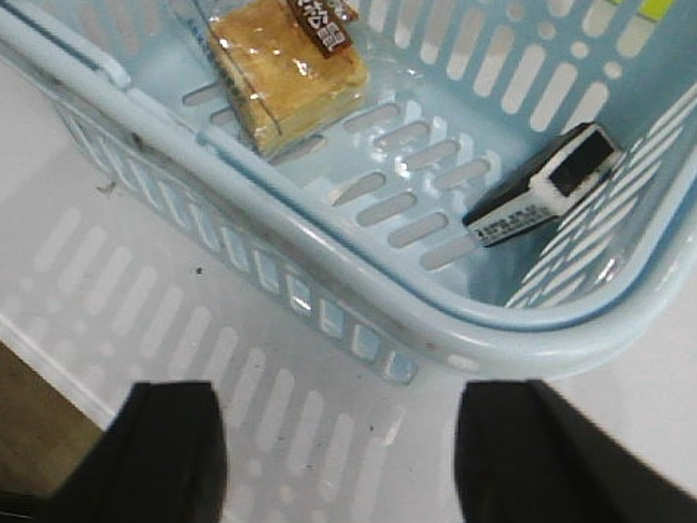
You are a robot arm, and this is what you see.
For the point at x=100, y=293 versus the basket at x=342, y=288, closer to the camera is the basket at x=342, y=288.
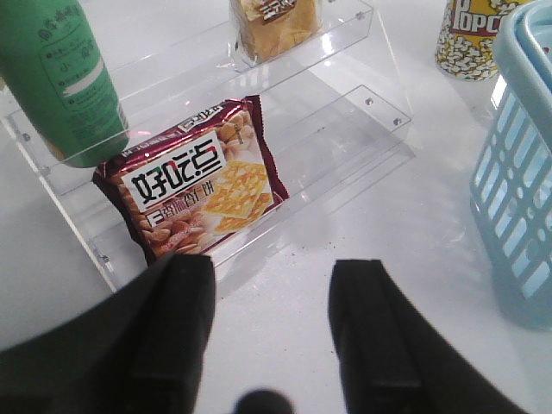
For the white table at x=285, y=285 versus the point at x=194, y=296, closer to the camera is the point at x=194, y=296.
